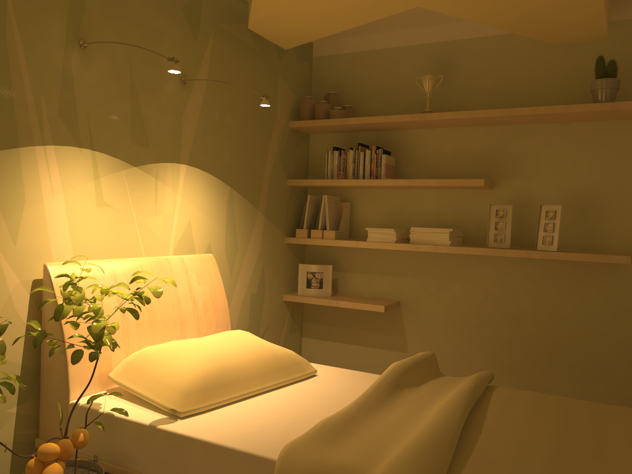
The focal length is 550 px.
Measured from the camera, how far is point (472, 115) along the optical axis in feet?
10.5

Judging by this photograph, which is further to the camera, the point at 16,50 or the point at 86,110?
the point at 86,110

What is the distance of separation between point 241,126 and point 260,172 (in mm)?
337

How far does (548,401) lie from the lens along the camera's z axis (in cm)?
214

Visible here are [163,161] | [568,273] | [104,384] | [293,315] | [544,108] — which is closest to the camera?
[104,384]

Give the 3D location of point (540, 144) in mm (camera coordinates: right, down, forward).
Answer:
(1355, -561, 3306)

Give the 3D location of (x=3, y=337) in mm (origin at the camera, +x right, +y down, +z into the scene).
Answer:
(-1162, 373, 2035)

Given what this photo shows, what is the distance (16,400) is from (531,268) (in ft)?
9.16

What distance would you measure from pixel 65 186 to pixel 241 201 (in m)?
1.23

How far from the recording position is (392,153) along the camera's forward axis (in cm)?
375

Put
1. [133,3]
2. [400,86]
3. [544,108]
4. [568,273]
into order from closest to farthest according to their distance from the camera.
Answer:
1. [133,3]
2. [544,108]
3. [568,273]
4. [400,86]

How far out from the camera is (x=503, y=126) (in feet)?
11.2

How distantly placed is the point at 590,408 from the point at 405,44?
257 centimetres

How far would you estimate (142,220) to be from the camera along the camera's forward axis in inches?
103

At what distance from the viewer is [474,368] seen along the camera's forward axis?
3499 millimetres

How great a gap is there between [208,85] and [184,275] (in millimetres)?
1057

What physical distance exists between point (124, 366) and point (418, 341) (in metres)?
2.09

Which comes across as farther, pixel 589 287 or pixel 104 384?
pixel 589 287

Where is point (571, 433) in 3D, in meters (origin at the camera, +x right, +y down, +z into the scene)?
(0.85, 0.65, 1.81)

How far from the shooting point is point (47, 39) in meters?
2.14

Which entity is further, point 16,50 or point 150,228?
point 150,228

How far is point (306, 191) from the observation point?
13.2ft

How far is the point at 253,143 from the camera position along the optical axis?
3408 mm
